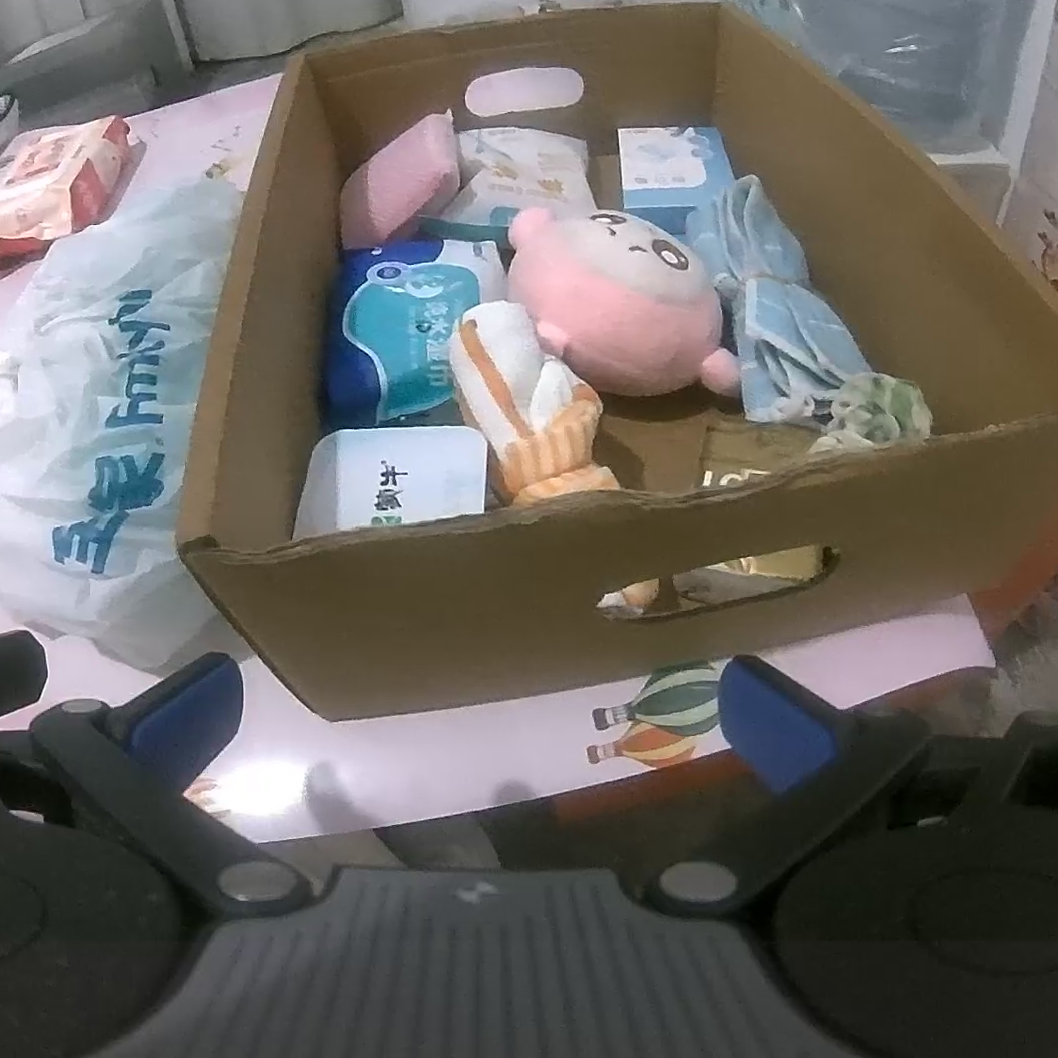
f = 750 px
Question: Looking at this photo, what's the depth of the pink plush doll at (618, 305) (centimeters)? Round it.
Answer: 28

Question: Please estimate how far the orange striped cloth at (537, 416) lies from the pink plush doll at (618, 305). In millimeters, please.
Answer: 62

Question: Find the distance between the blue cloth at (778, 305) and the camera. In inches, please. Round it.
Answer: 12

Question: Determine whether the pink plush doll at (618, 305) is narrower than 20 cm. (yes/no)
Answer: yes

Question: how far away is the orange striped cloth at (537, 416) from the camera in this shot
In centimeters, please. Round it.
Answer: 26

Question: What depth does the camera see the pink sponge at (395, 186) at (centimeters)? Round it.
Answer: 39

